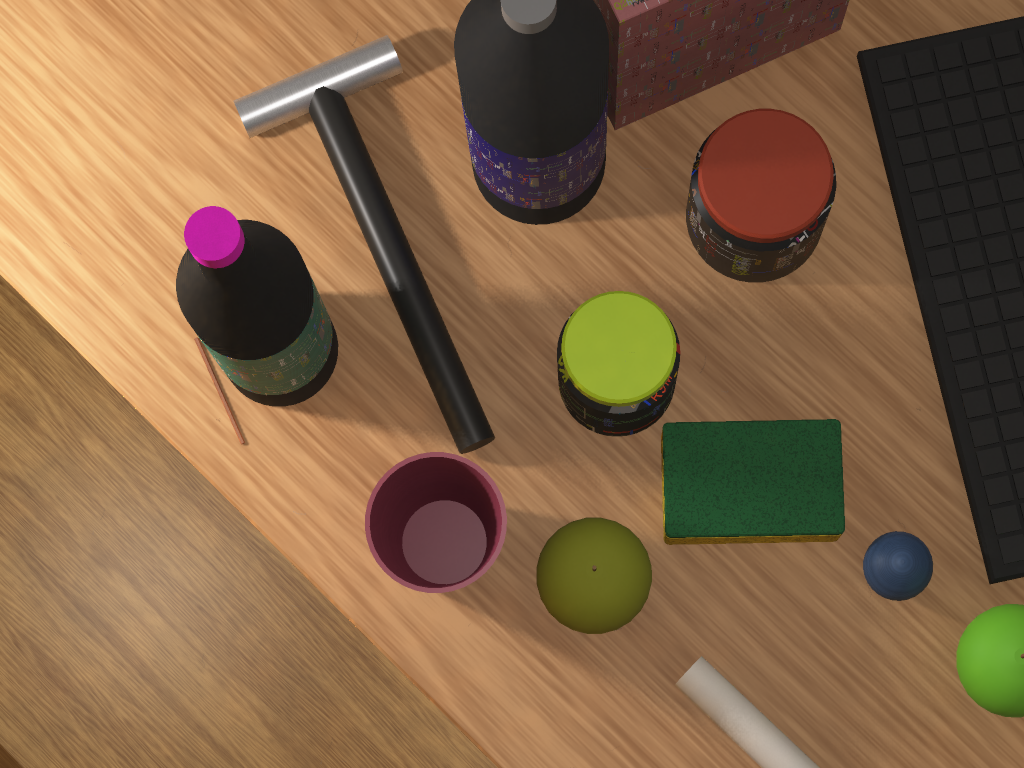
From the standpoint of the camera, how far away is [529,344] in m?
1.610

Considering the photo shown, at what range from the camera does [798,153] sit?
1.516 meters

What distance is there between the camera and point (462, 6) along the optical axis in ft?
5.430

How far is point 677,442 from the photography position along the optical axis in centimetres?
155.4

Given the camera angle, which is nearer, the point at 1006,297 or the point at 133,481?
the point at 1006,297

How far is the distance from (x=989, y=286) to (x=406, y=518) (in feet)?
1.318

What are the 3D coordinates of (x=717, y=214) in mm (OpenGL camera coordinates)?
(125, 103, -1511)

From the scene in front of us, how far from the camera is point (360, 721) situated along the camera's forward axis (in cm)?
227.5

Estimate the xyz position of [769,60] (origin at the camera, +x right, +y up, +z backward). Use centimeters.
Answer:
(17.0, 21.4, -163.8)

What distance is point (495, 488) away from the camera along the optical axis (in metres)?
1.494

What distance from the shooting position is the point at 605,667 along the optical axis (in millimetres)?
1568

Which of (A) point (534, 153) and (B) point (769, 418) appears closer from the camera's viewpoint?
(A) point (534, 153)

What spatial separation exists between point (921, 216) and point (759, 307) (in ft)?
0.392

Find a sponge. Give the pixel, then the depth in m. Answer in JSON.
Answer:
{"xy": [752, 482], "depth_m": 1.548}

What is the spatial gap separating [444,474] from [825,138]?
1.128ft

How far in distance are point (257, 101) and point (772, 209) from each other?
0.351m

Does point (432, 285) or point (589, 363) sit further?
point (432, 285)

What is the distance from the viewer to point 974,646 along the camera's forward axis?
1.512m

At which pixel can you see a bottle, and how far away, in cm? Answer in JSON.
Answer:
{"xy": [534, 103], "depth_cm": 138.7}
